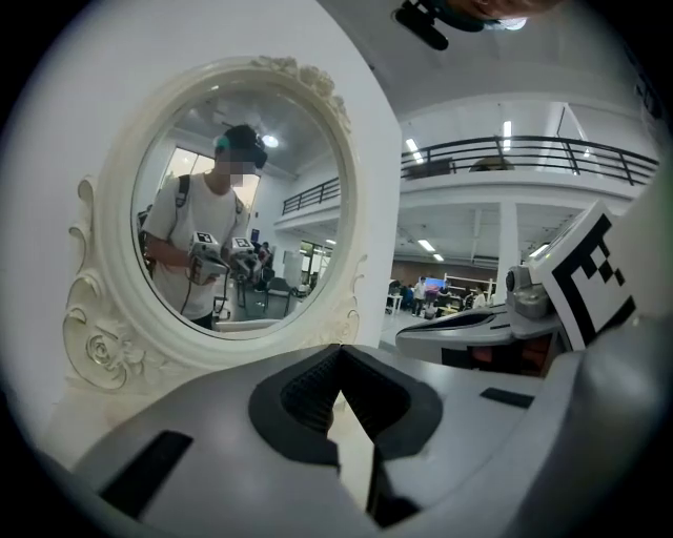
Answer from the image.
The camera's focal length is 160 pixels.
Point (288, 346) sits 31.7 centimeters from the camera.
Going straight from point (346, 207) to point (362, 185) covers 9.5 centimeters.
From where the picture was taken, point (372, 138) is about 49.6 centimeters away.
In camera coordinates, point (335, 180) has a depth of 38.8 centimeters.
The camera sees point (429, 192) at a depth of 226.7 centimeters.
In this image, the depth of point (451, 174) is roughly 196.9 centimeters.
